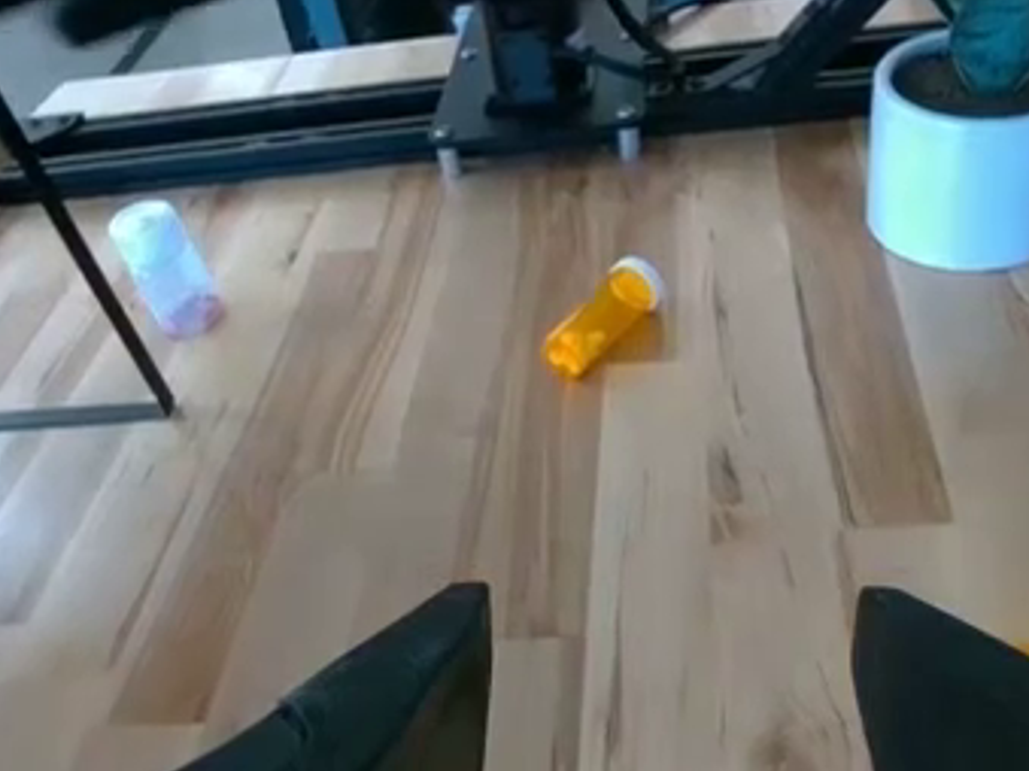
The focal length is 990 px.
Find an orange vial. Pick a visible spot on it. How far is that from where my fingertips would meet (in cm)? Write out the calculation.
Where the fingertips would meet: pixel (692, 635), depth ≈ 11.0 cm
Orange vial: pixel (626, 298), depth ≈ 45.5 cm
Ahead = object depth − fingertip depth = 45.5 − 11.0 = 34.5 cm
Right of the fingertips ≈ 0.2 cm
Down from the fingertips ≈ -9.5 cm
Total distance = √(ahead² + right² + down²) = √(34.5² + 0.2² + (-9.5)²) = 35.8 cm
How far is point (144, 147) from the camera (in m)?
0.65
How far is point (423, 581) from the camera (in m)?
0.38
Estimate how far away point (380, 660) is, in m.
0.08
